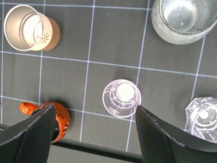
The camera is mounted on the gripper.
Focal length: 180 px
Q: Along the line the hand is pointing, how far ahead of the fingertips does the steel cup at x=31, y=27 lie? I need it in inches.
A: 9.8 inches
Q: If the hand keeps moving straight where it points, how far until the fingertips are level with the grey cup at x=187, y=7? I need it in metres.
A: 0.223 metres
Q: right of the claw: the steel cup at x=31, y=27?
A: Nope
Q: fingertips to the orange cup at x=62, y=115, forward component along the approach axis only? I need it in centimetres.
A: 10.4 centimetres
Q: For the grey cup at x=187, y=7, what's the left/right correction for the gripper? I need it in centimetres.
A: Right: 15.6 centimetres
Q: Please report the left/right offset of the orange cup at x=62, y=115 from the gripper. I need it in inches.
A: Left: 2.7 inches
